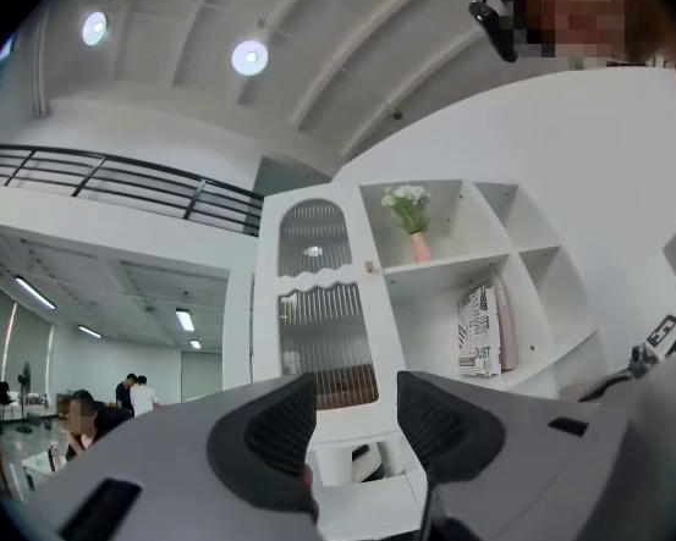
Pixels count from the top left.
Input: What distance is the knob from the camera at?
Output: About 38.5 cm from the camera.
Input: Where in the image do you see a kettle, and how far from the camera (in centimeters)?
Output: There isn't a kettle in this view.
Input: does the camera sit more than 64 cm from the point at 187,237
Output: yes
